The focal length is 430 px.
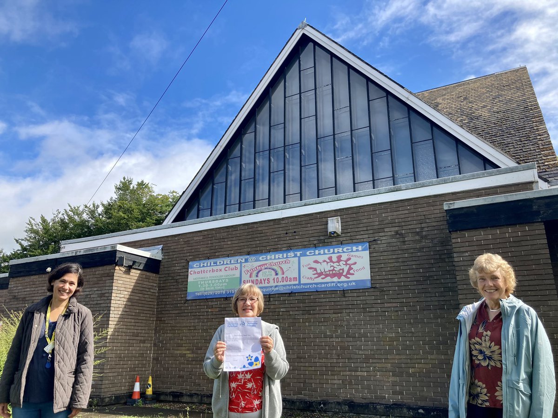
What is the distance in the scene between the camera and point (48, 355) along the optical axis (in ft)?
11.5

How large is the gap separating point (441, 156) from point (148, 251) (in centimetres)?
818

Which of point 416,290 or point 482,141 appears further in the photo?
point 482,141

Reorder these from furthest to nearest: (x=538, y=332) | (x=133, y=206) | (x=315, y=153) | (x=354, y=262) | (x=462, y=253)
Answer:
(x=133, y=206)
(x=315, y=153)
(x=354, y=262)
(x=462, y=253)
(x=538, y=332)

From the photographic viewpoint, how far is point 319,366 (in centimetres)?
861

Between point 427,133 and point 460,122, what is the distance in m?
1.87

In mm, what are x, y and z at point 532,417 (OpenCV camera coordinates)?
(1630, 1342, 2775)

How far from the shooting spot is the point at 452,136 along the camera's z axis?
35.9 feet

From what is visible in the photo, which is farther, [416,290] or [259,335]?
[416,290]

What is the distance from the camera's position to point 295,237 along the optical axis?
964cm

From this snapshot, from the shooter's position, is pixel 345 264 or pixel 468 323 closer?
pixel 468 323

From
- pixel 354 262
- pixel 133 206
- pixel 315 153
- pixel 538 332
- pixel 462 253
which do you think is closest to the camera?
pixel 538 332

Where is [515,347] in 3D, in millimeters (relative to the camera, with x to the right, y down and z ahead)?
(1598, 933, 2908)

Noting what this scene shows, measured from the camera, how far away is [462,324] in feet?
10.7

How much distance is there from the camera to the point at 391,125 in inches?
466

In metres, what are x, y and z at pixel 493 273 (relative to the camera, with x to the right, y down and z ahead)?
(1.56, 0.47, 3.13)

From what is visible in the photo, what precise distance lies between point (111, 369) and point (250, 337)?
26.3 feet

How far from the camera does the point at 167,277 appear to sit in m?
11.3

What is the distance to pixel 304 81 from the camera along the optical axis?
13.7 meters

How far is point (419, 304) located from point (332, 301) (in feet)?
5.71

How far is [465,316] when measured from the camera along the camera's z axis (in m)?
3.28

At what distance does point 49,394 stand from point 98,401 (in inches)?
269

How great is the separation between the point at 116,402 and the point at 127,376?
2.02ft
